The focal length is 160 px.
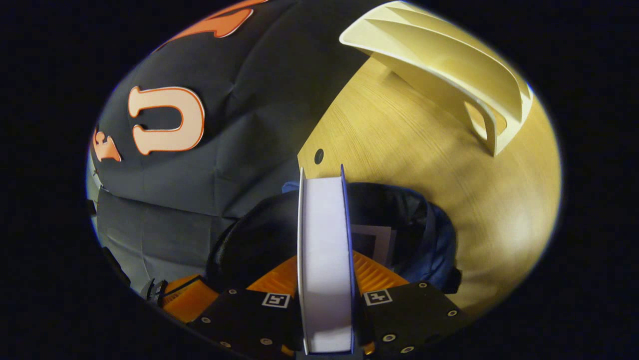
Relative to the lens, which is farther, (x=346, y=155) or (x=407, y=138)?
(x=346, y=155)

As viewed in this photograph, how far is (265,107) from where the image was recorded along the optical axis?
0.382 meters

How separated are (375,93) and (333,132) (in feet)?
0.601

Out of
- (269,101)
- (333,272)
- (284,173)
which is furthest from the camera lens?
(284,173)

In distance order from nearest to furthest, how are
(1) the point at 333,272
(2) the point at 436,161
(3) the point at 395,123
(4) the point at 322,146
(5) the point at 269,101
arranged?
(1) the point at 333,272
(2) the point at 436,161
(3) the point at 395,123
(5) the point at 269,101
(4) the point at 322,146

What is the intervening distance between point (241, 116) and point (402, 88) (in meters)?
0.418

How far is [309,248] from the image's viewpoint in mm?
118

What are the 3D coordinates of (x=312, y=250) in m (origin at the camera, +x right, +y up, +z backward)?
(-0.006, -0.059, -0.117)

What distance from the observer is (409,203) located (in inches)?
7.70

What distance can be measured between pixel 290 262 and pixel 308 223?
4.4 centimetres

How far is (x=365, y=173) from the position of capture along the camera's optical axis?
1.106 ft

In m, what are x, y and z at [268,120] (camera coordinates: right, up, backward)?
(-0.156, 0.219, -0.433)

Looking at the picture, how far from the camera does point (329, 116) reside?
1.553 feet

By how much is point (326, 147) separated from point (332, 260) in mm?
415

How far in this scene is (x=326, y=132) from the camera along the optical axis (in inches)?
18.96

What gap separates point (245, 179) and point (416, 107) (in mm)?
616

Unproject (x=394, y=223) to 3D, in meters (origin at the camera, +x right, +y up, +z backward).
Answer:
(0.107, -0.066, -0.210)

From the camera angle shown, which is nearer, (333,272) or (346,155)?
(333,272)

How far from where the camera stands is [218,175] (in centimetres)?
50.9

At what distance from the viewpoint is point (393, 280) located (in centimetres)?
8.3

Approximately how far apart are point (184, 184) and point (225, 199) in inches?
7.80

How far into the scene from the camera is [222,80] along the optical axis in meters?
0.233
